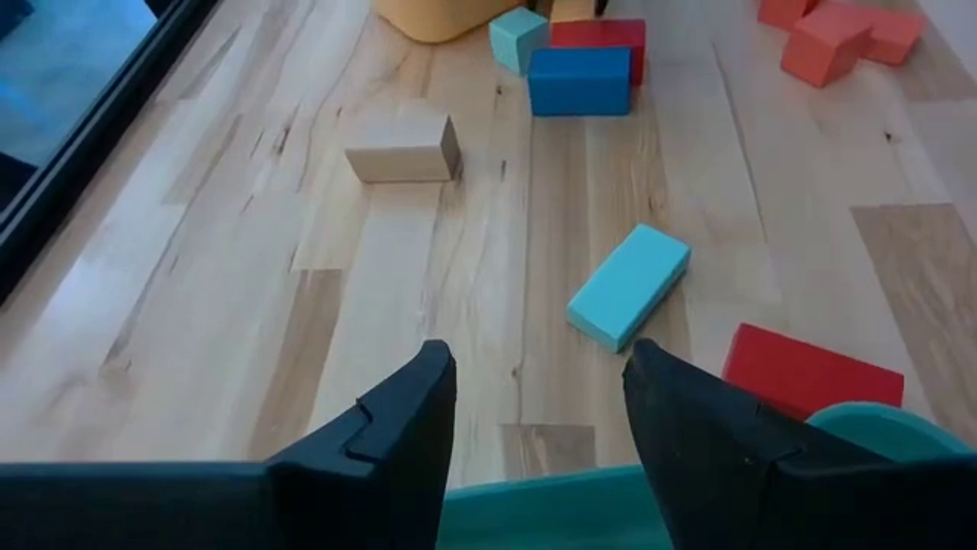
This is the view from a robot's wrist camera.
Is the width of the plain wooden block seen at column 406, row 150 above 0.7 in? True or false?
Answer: true
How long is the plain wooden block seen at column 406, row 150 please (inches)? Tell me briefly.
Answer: Estimated 2.5 in.
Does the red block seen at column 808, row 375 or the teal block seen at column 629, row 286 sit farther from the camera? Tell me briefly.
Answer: The teal block, I'd say.
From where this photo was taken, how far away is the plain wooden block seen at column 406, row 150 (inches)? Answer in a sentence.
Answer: It's 11.2 in away.
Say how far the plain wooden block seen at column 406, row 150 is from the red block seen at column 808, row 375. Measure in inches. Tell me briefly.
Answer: Best guess: 8.9 in.
